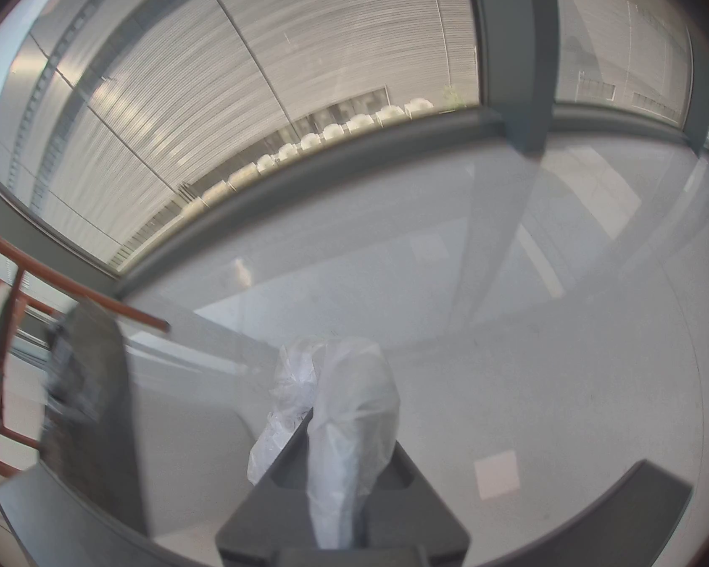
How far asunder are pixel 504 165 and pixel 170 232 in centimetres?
92.9

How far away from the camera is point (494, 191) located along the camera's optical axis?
0.362 meters

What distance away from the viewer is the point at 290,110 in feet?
1.272

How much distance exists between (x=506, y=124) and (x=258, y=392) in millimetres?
738

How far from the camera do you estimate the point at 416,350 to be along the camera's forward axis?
0.914 ft

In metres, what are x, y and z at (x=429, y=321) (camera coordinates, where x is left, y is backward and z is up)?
(-0.104, -0.292, -0.052)

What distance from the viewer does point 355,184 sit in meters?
0.478

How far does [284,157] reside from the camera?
0.472 metres

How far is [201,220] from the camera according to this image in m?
0.540

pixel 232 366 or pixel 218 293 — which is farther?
pixel 218 293

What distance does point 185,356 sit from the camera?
0.400 meters

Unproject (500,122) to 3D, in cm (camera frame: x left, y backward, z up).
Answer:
(-33.5, -38.0, 37.0)

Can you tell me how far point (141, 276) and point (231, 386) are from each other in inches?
24.11

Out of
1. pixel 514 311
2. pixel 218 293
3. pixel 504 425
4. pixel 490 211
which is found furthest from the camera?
pixel 218 293

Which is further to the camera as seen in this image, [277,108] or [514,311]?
[277,108]

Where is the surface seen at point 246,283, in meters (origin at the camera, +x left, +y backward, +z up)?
(0.231, -0.439, 0.002)

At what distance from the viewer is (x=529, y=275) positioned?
10.79 inches

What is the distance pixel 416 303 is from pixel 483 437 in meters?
0.197

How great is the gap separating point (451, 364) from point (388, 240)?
0.224 metres

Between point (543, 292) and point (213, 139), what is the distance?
700mm

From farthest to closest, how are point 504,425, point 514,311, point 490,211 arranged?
1. point 490,211
2. point 514,311
3. point 504,425

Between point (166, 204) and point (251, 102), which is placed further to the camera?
point (166, 204)

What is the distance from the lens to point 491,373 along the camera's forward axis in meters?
0.235
